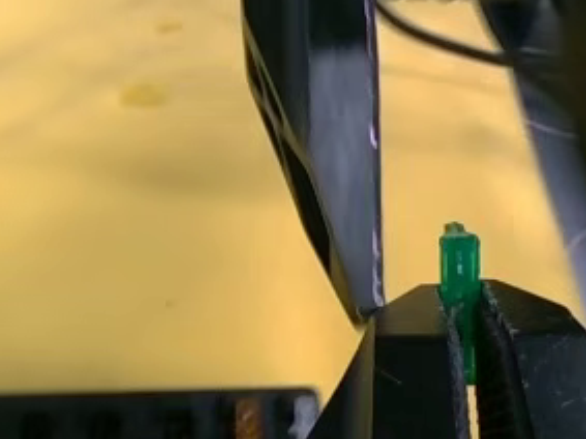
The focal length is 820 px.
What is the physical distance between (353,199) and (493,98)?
282 mm

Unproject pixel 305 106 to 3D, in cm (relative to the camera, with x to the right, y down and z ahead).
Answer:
(0.2, -1.5, 10.7)

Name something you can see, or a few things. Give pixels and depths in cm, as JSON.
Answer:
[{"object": "tiny translucent teal fuse", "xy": [458, 264], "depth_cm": 8.8}]

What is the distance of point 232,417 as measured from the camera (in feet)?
0.642

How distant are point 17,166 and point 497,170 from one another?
184mm

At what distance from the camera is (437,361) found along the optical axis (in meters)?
0.072

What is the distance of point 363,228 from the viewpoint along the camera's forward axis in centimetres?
10.5

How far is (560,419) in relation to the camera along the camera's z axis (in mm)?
65

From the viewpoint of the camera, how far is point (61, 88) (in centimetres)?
31.8

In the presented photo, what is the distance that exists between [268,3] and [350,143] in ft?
0.077

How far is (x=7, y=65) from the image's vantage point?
321 millimetres

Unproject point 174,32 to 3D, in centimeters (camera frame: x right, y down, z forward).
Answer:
(-4.9, -8.0, 35.6)

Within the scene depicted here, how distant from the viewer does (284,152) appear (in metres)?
0.113

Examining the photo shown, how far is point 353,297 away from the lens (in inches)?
4.36
